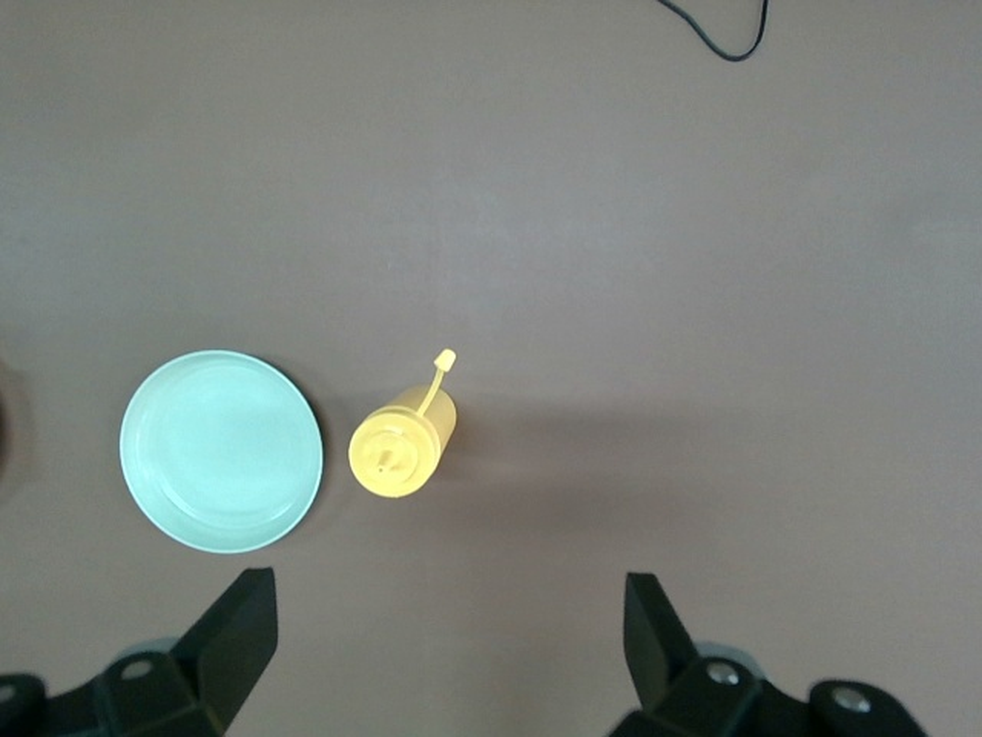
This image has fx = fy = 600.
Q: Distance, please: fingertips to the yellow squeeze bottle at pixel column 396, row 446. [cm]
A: 25.5 cm
